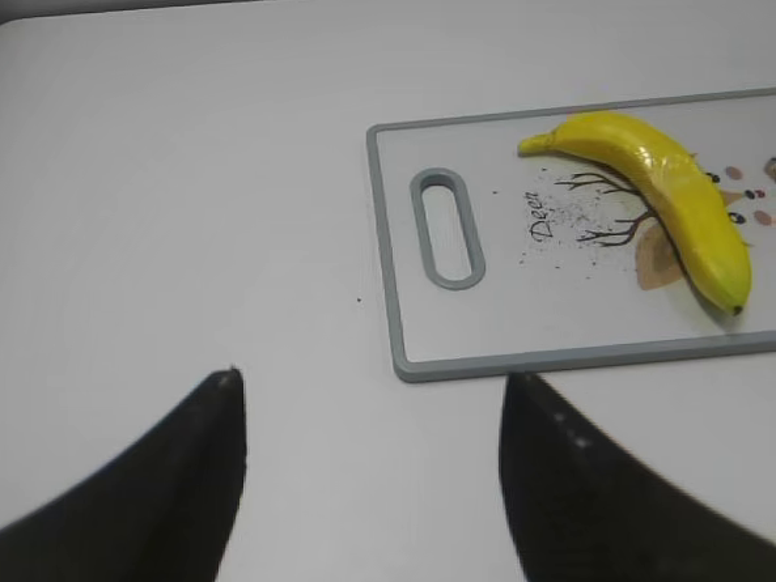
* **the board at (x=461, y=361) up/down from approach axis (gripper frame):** down 12.2 centimeters
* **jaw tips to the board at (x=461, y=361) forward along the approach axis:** 23.1 centimeters
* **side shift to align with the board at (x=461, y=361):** right 5.5 centimeters
